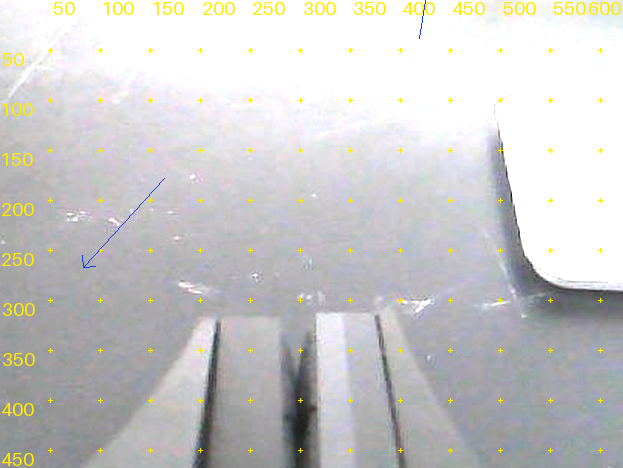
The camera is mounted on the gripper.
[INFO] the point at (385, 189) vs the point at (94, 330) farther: point at (385, 189)
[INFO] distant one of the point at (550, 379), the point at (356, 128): point at (356, 128)
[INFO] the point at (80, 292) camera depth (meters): 0.329
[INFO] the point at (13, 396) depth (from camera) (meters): 0.288
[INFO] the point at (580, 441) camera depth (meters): 0.269
